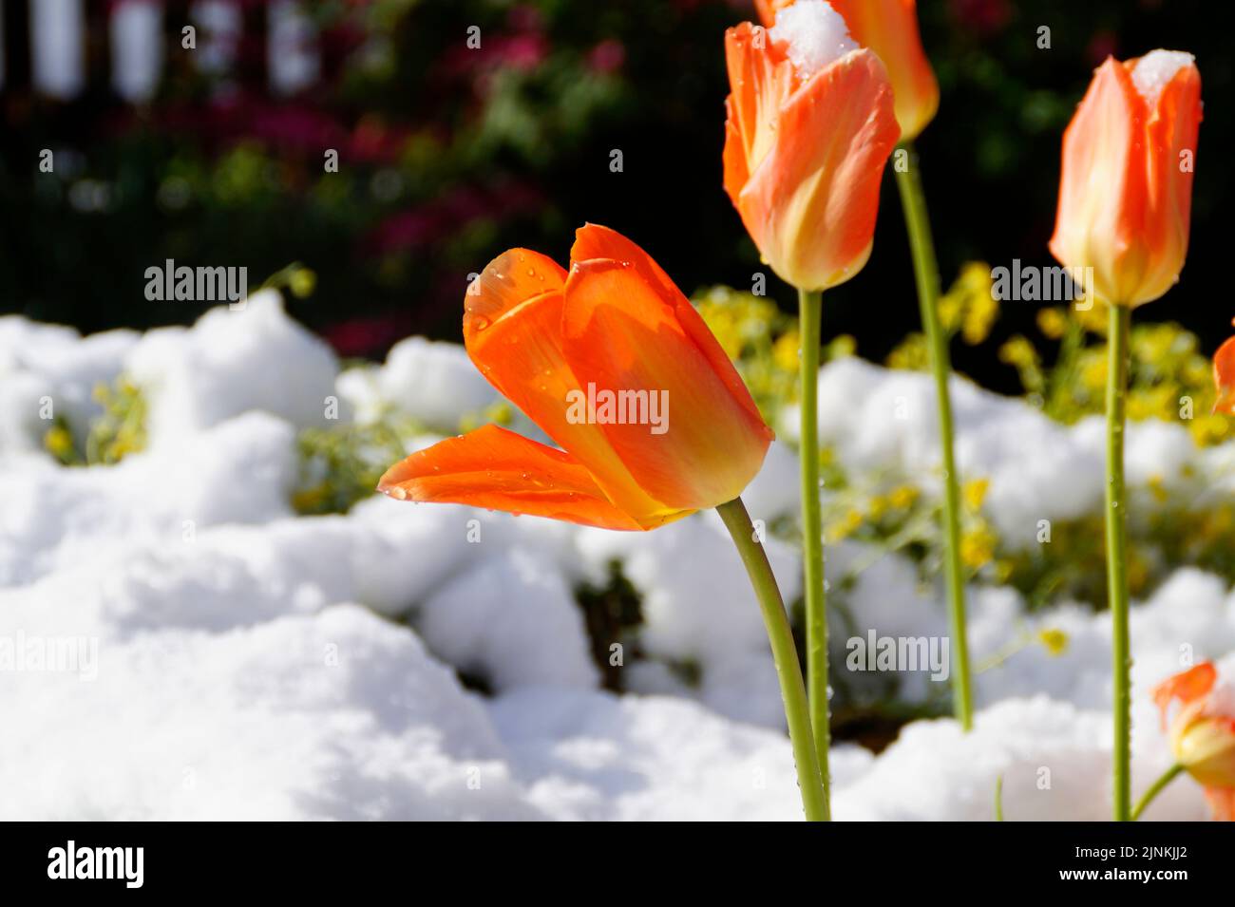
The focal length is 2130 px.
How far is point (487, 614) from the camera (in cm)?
76.6
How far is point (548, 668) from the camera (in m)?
0.767
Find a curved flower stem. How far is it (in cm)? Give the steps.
Location: (947, 453)
Opposite edges: (908, 142), (967, 729)
Span in pixels = √((967 - 908)² + (729 - 142)²) = 590 px
Real span ≈ 17.0 cm
Distance from the camera = focal length · real span / span in pixels = 2130 · 17.0 / 590 = 61.4 cm
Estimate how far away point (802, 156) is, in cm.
46.1
